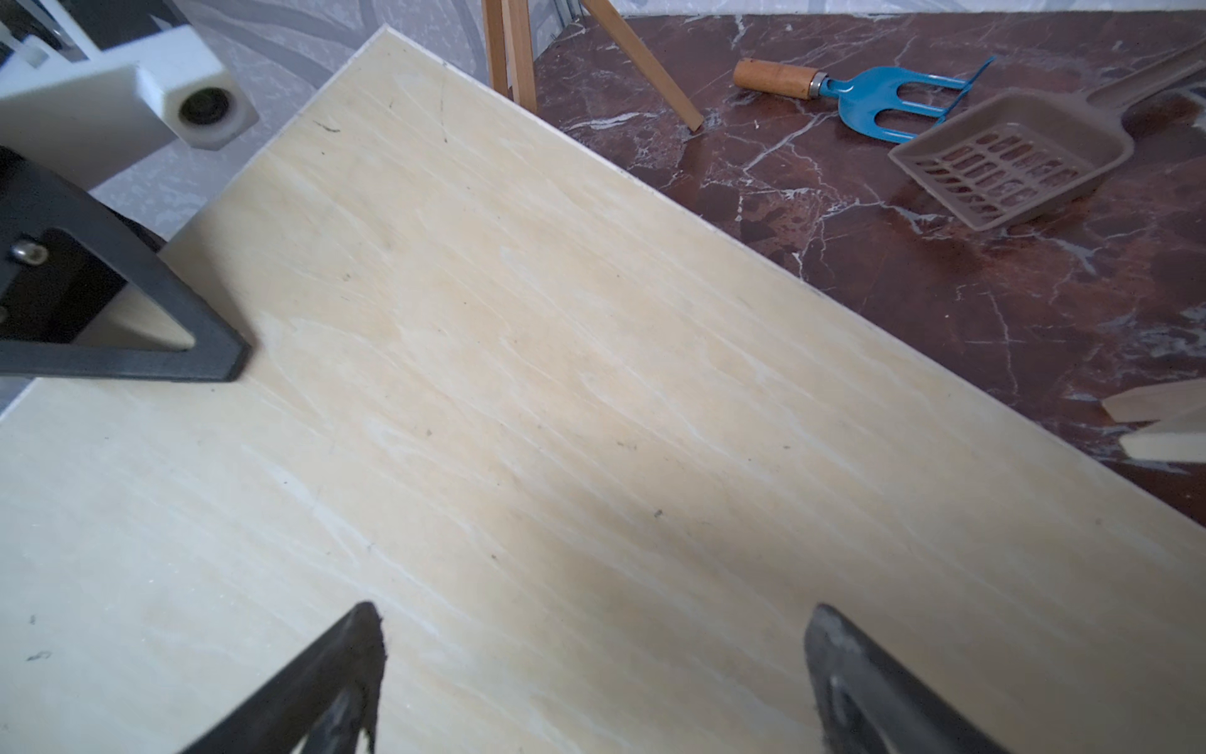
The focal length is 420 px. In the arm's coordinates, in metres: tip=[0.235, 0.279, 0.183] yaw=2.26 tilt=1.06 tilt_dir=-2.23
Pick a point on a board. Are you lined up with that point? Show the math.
Board: at (588, 392)
Where the gripper would land, going straight down: (654, 634)
Error right in the image: about -0.015 m
Error up in the image: about 0.076 m
Image right, in the arm's axes = (cos(yaw), sin(yaw)) = (cos(2.26), sin(2.26)) = (-0.636, 0.772)
Image up, in the arm's axes = (-sin(yaw), cos(yaw)) = (-0.772, -0.636)
Move = error right * image right + error up * image up = -0.015 * (-0.636, 0.772) + 0.076 * (-0.772, -0.636) = (-0.049, -0.060) m
Goal = tip + move = (0.235, 0.279) + (-0.049, -0.060) = (0.186, 0.219) m
Distance to move = sqrt((-0.049)^2 + (-0.060)^2) = 0.077 m
Lined up (within 0.02 m)? 0.077 >= 0.02, so no
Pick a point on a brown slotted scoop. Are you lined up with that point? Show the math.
Brown slotted scoop: at (1010, 169)
Where the gripper would land, going straight down: (654, 634)
Error right in the image: about 0.241 m
Error up in the image: about 0.261 m
Image right, in the arm's axes = (cos(yaw), sin(yaw)) = (cos(2.26), sin(2.26)) = (-0.636, 0.772)
Image up, in the arm's axes = (-sin(yaw), cos(yaw)) = (-0.772, -0.636)
Move = error right * image right + error up * image up = 0.241 * (-0.636, 0.772) + 0.261 * (-0.772, -0.636) = (-0.355, 0.020) m
Goal = tip + move = (0.235, 0.279) + (-0.355, 0.020) = (-0.120, 0.299) m
Distance to move = sqrt((-0.355)^2 + 0.020^2) = 0.356 m
Lined up (within 0.02 m)? 0.356 >= 0.02, so no
